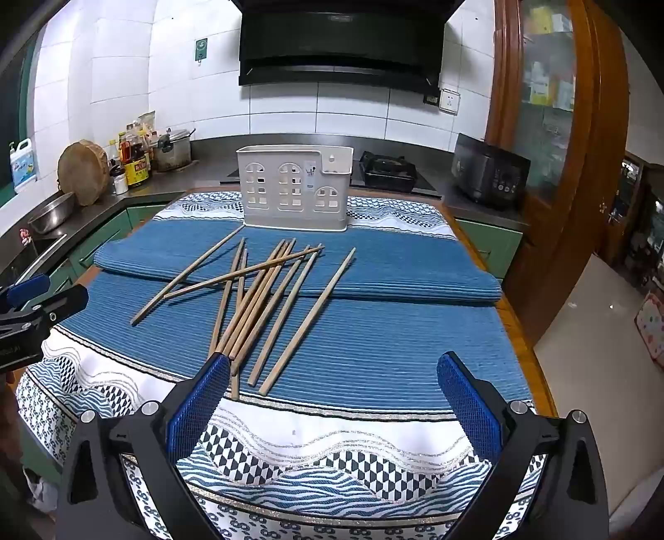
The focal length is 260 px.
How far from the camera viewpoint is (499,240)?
0.754 m

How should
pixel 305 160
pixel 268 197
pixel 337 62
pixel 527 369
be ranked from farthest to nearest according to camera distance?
pixel 337 62 > pixel 268 197 > pixel 305 160 > pixel 527 369

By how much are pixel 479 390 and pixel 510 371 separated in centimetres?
22.6

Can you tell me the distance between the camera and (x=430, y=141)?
40.70 inches

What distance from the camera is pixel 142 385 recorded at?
0.195 metres

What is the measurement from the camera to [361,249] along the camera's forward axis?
1.317ft

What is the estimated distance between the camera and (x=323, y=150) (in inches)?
15.94

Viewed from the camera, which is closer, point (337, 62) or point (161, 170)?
point (337, 62)

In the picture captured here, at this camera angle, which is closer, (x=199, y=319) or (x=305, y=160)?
(x=199, y=319)

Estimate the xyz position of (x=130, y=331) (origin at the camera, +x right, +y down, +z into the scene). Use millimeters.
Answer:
(-253, 61, 246)

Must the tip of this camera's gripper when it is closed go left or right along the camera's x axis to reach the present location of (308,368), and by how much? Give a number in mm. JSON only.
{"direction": "left", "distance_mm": 23}

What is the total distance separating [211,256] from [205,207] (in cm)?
22.9

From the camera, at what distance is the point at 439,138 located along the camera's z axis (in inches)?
39.99

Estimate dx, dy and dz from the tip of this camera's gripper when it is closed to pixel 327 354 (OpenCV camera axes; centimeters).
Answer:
(-0.5, 3.6, 12.3)

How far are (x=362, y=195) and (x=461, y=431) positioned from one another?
60.2 centimetres

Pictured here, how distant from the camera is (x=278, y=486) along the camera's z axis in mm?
144

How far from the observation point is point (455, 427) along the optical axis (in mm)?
186

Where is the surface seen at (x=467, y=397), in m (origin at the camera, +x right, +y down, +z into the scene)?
(0.051, 0.042, 0.079)

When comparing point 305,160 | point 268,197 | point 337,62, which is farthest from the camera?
point 337,62

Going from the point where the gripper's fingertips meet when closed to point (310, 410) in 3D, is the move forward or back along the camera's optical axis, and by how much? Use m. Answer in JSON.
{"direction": "forward", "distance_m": 0.074}

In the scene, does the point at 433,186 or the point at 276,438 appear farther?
the point at 433,186

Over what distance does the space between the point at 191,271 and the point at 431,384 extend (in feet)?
1.093

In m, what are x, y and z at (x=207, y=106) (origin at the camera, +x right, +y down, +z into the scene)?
(-0.622, -0.890, 0.953)

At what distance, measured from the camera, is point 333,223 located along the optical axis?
1.429 feet

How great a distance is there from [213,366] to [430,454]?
186mm

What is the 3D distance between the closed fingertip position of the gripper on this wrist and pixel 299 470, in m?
0.115

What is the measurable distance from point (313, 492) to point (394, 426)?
0.089 metres
